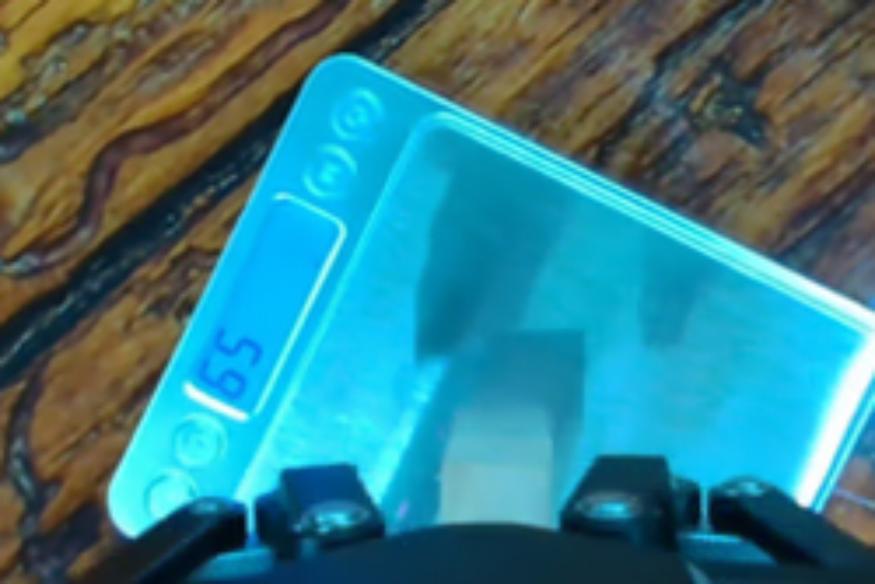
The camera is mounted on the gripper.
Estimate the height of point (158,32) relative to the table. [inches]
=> Its height is 0.0 in.
